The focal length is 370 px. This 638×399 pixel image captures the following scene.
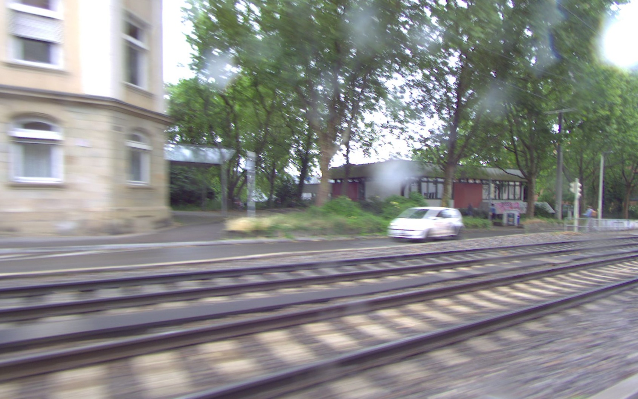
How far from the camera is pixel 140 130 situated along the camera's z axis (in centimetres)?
1529

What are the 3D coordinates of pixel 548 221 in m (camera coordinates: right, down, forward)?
(19.21, 1.77, 30.84)

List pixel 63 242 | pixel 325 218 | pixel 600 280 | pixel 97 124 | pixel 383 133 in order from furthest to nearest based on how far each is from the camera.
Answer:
pixel 383 133 > pixel 325 218 > pixel 97 124 > pixel 63 242 > pixel 600 280

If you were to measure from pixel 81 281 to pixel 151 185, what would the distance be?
9.55 m

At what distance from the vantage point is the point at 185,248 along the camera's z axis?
1234 centimetres

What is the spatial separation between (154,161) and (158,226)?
105 inches

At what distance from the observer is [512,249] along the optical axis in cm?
1379

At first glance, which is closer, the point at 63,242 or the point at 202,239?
the point at 63,242

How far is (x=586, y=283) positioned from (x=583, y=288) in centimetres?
73

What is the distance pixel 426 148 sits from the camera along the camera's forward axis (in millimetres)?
30146

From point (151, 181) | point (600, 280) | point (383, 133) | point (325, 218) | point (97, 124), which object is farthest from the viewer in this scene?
point (383, 133)

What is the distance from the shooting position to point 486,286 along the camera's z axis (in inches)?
289

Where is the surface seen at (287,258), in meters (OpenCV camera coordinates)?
(-0.82, 1.48, 9.68)

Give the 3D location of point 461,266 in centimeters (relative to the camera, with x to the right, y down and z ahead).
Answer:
(384, 172, 987)

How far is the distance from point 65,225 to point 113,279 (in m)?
7.58

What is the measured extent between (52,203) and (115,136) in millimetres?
3089

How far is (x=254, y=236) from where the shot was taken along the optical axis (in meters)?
15.0

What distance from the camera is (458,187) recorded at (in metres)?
38.6

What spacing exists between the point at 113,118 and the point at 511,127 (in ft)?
95.3

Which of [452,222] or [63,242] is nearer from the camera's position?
[63,242]

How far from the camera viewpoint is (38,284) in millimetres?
6503

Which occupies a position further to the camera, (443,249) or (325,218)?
(325,218)

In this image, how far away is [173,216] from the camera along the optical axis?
1996 centimetres
